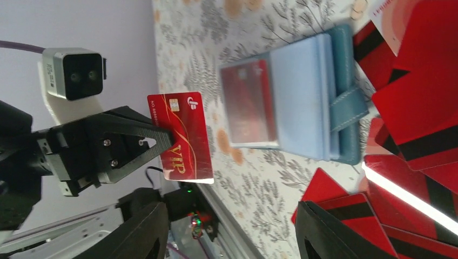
* **shift to point the jaws at the red credit card seen at (175, 108):** 5.2 cm to the left, 0.4 cm up
